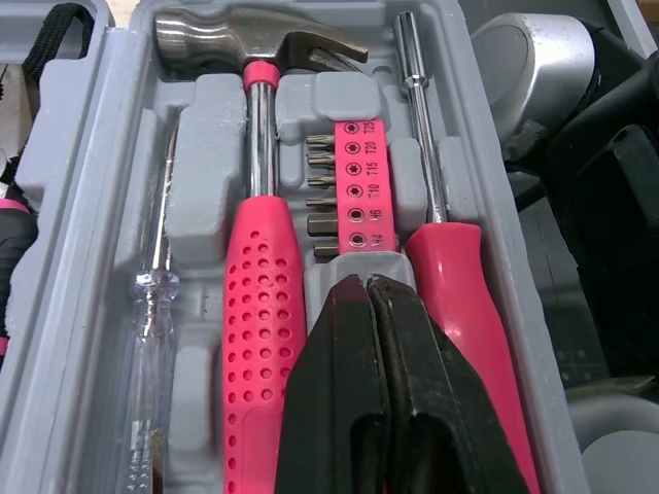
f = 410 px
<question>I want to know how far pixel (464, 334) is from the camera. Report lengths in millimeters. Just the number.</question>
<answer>104</answer>
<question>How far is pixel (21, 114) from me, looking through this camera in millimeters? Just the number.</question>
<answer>128</answer>
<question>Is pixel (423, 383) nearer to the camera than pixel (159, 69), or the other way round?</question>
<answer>pixel (423, 383)</answer>
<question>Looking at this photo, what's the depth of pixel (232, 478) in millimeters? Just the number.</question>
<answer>91</answer>
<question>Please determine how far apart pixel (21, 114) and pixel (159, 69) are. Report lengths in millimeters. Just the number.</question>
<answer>45</answer>
